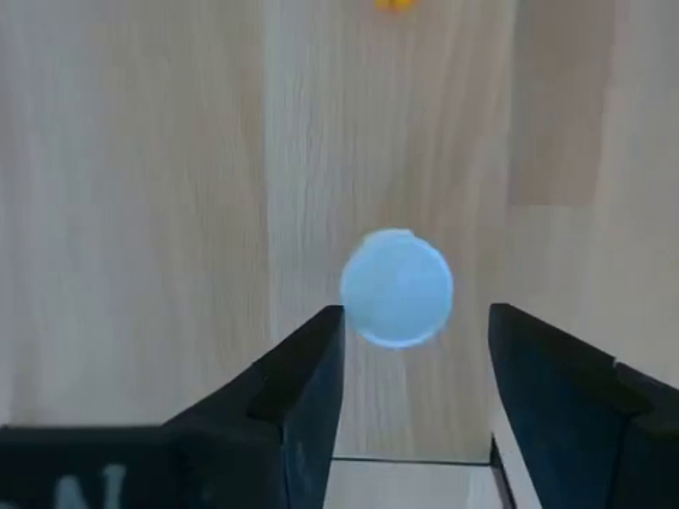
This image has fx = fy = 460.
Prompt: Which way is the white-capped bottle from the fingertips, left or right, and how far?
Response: Left by 5 millimeters.

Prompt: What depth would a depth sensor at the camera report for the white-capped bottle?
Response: About 104 millimeters.

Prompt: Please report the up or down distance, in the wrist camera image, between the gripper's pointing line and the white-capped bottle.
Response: Up by 11 millimeters.

